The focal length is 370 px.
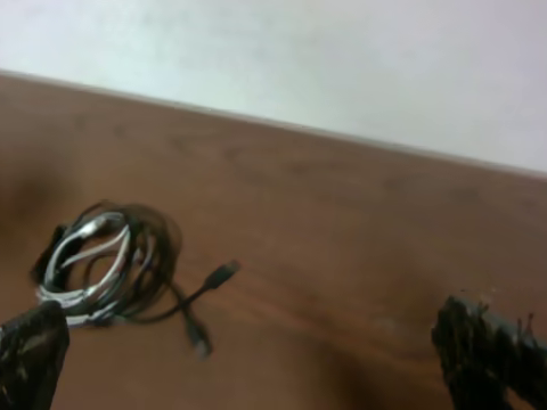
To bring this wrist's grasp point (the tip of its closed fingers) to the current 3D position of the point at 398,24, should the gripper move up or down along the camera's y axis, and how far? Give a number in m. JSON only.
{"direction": "up", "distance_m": 0.262}

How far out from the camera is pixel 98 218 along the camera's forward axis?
1.357 ft

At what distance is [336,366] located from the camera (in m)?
0.337

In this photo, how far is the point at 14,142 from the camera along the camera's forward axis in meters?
0.573

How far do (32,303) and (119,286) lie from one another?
107mm

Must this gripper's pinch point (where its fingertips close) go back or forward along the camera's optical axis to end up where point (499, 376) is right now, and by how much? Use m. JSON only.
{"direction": "back", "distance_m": 0.018}

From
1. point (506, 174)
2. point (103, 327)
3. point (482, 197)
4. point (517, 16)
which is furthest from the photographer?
point (506, 174)

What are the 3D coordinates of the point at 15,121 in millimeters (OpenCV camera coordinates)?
(-460, -150, 619)

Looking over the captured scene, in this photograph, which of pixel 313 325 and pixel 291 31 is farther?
pixel 291 31

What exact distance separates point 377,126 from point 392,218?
0.569 ft

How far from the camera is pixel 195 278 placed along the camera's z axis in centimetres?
39.8

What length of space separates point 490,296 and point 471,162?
23.1 centimetres

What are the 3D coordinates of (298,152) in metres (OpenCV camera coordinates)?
(0.036, -0.080, 0.563)

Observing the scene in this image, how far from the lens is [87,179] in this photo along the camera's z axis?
20.12 inches

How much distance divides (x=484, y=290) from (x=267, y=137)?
357mm

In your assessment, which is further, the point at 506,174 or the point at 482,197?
the point at 506,174

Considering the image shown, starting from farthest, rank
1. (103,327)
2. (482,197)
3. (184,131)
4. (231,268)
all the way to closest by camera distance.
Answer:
(184,131) → (482,197) → (231,268) → (103,327)

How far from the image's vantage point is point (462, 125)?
0.537 metres

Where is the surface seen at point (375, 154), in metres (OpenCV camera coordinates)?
(0.150, -0.076, 0.563)

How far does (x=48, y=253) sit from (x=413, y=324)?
1.300 ft

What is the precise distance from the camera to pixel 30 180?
0.507m

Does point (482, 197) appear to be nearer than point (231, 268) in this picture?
No

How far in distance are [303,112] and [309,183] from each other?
0.148m

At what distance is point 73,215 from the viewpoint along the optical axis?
459mm

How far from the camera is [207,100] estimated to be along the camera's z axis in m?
0.639

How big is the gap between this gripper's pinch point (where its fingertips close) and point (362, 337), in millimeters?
292

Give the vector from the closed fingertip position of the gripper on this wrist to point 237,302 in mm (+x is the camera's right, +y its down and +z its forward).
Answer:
(-30, 66, 285)
